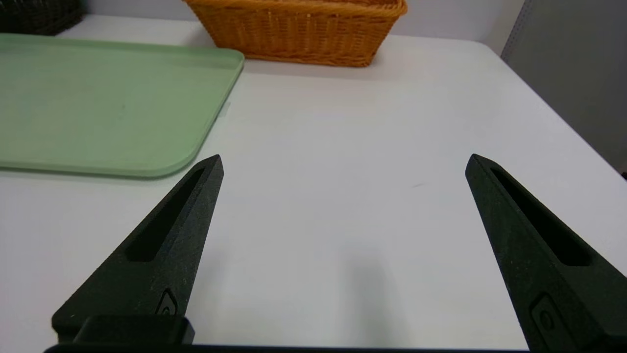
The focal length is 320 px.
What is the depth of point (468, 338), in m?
0.18
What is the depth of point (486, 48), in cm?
57.5
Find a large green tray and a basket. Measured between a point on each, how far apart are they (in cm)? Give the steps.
Large green tray: pixel (109, 104), depth ≈ 34.7 cm
Basket: pixel (329, 32), depth ≈ 40.7 cm
Gap across the image ≈ 26.6 cm
Depth gap = 40.7 - 34.7 = 6.0 cm
Distance = sqrt(gap across the image^2 + depth gap^2) = sqrt(26.6^2 + 6.0^2) = 27.3 cm
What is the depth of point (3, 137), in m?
0.29
